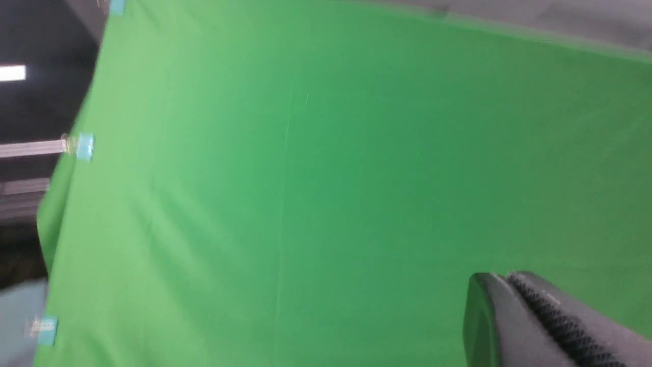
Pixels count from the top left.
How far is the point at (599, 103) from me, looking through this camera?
Approximately 666 millimetres

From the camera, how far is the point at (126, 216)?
Approximately 514 millimetres

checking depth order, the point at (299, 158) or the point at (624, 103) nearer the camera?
The point at (299, 158)

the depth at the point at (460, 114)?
Approximately 614 millimetres

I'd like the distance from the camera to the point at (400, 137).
Approximately 590 millimetres

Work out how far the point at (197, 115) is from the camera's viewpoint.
Approximately 542 millimetres

